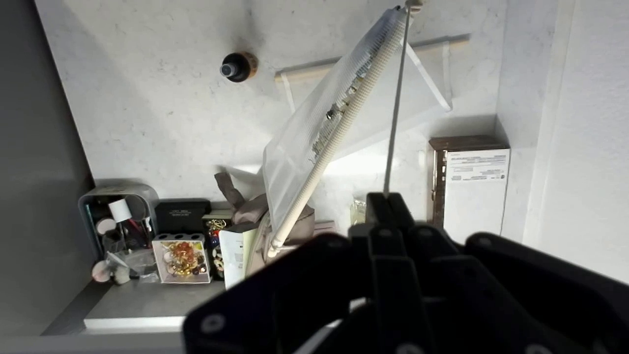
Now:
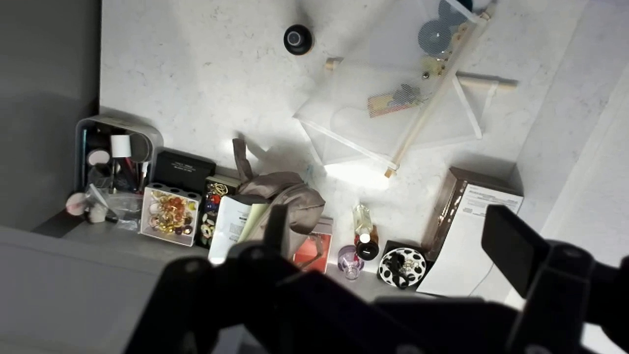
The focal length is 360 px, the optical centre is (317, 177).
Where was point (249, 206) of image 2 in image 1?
[242, 235]
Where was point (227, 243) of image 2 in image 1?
[238, 272]
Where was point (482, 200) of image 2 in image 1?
[468, 164]
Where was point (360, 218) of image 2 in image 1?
[355, 214]
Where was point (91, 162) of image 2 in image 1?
[101, 231]
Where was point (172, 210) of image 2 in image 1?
[183, 254]
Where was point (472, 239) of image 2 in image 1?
[471, 205]
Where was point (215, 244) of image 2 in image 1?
[228, 276]
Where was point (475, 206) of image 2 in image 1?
[463, 171]
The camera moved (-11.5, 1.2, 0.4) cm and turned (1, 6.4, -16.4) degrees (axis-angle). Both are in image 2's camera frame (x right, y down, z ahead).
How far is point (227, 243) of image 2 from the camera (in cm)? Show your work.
Same point in image 1: (238, 272)
Lens distortion: small
Without the rotation = (238, 272) rotated by (-1, -6.4, 16.4) degrees = (169, 249)
Disparity in x = 169 - 227 = -58 px
Pixels from centre = 169 - 317 = -148 px
Depth = (focal length * move right - pixels from centre * move ahead) / disparity = (360 * (-11.5) - (-148) * 0.4) / (-58) = (-4140 - (-59.2)) / (-58) = -4080.8 / (-58) = 70.4 cm
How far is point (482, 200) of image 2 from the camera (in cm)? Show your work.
Same point in image 1: (468, 164)
Lens distortion: small
Without the rotation = (468, 164) rotated by (-1, -6.4, 16.4) degrees = (420, 207)
Disparity in x = 420 - 482 = -62 px
Pixels from centre = 420 - 317 = 103 px
Depth = (focal length * move right - pixels from centre * move ahead) / disparity = (360 * (-11.5) - 103 * 0.4) / (-62) = (-4140 - 41.2) / (-62) = -4181.2 / (-62) = 67.4 cm
